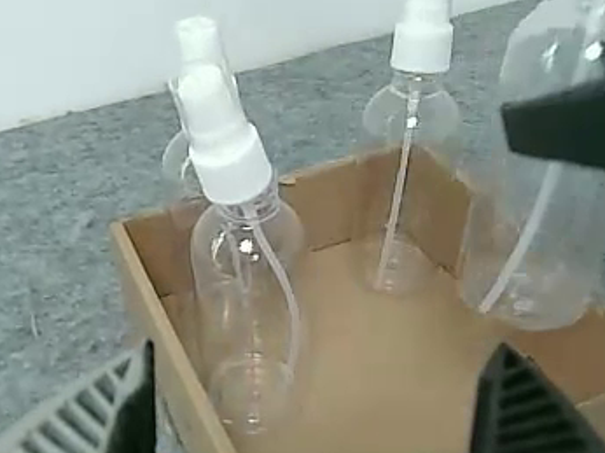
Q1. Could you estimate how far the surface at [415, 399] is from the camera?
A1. 38.1 cm

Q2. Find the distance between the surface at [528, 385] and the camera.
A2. 11.6 cm

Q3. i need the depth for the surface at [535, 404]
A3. 11.2 cm

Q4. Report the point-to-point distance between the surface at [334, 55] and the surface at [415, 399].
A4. 32.6 cm

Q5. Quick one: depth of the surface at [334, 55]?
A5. 62.3 cm

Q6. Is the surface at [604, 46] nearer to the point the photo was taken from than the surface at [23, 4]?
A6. Yes

